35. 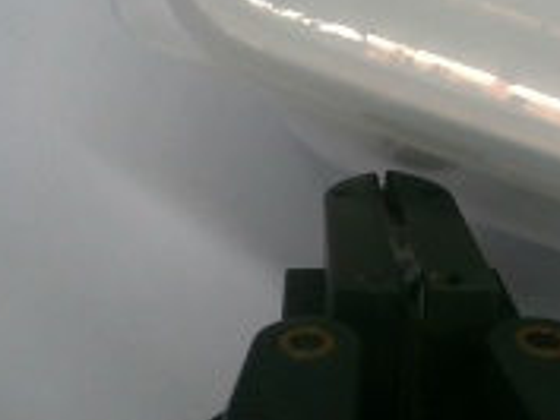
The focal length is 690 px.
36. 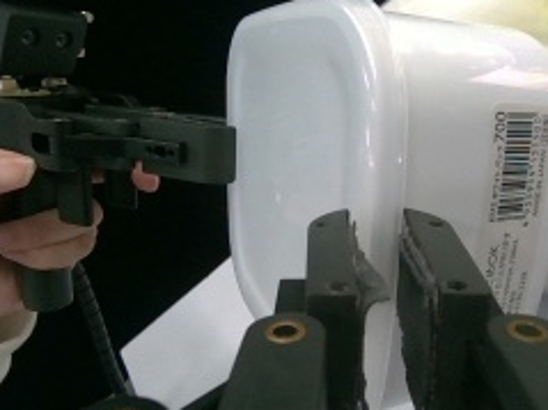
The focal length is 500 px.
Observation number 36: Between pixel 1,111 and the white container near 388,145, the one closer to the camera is the white container near 388,145.
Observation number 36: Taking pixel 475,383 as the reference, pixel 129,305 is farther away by 1206 millimetres.
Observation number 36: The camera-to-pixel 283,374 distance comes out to 61 millimetres.
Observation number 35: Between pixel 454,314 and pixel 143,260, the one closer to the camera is pixel 454,314.
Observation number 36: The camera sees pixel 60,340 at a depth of 1287 millimetres.
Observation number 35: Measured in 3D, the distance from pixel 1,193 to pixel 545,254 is 117 millimetres.
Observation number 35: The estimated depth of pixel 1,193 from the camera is 158 millimetres.
